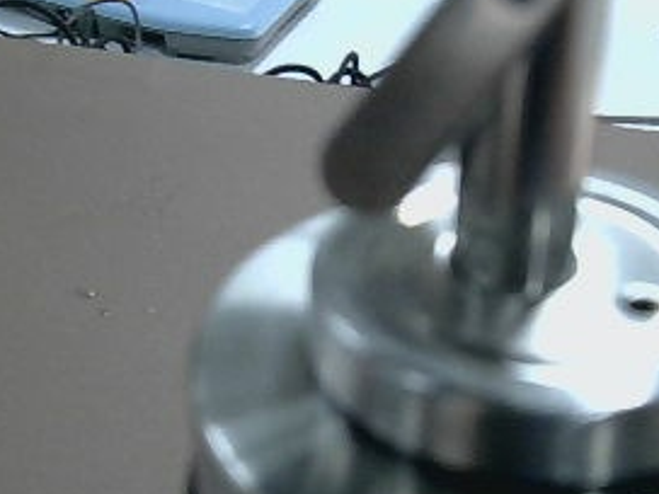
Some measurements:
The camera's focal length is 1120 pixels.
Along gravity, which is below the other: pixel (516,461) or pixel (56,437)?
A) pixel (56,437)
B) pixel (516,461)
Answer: A
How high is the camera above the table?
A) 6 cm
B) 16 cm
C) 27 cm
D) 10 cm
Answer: C
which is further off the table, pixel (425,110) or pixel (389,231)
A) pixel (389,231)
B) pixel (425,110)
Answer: B
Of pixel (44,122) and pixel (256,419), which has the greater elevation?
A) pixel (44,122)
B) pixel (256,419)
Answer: B
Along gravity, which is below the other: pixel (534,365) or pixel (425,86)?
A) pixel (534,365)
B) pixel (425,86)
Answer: A
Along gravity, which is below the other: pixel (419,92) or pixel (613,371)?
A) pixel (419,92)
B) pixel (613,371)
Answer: B
